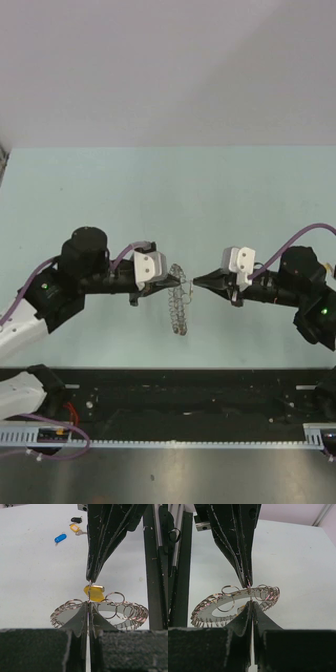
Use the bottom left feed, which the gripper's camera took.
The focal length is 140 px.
[request] In this picture, how far from the camera is the black key at <76, 519>? A rough figure will do.
[reply] 54 centimetres
[request] Does the yellow key at <94, 593> appear closer to the camera than the blue key at <60, 538> in this picture? Write 1 for yes and 0 for no.
[reply] 1
[request] please estimate depth for point <135, 560>
A rough figure will do.
[reply] 41 centimetres
[request] What's the camera depth reading for point <131, 511>? A rough figure will do.
[reply] 15 centimetres
[request] Going by depth from the camera, is point <18, 623> the nearer one relative to point <33, 542>? Write 1 for yes and 0 for no.
[reply] 1
[request] I want to know how far the yellow key at <94, 593> is from the black key at <76, 519>. A rough figure will do.
[reply] 47 centimetres
[request] Looking at this photo, what's the depth of point <10, 602>? A rough figure will do.
[reply] 47 centimetres
[request] please estimate depth for point <106, 591>
A rough figure will do.
[reply] 40 centimetres
